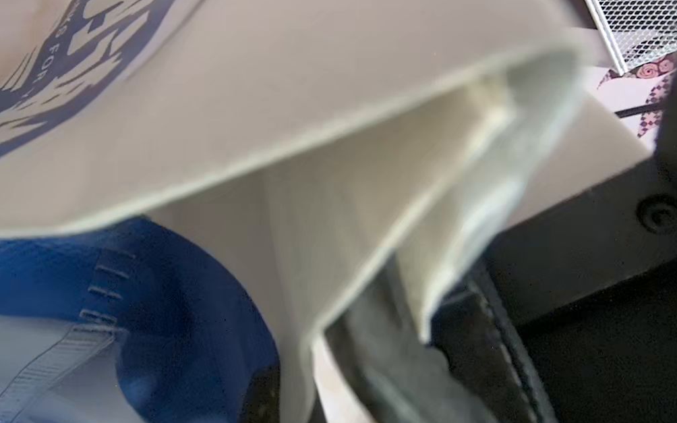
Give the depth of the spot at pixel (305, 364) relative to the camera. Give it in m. In camera coordinates, the spot at pixel (305, 364) has a depth of 0.082 m.
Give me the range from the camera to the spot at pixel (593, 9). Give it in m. The camera sees the spot at pixel (593, 9) at a depth of 0.448 m.
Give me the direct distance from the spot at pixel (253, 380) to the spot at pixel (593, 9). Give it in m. Going straight from the spot at pixel (253, 380) to the spot at pixel (593, 9) covers 0.488 m.
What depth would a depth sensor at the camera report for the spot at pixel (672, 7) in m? From the viewpoint of this photo, the spot at pixel (672, 7) is 0.424 m away.
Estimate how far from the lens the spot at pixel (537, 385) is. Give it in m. The distance between the camera and the spot at pixel (537, 385) comes out to 0.101 m.
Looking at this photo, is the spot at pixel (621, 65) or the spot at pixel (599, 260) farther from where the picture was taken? Of the spot at pixel (621, 65) and the spot at pixel (599, 260), the more distant from the viewpoint is the spot at pixel (621, 65).
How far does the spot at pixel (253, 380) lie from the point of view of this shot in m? The distance between the camera and the spot at pixel (253, 380) comes out to 0.091 m.
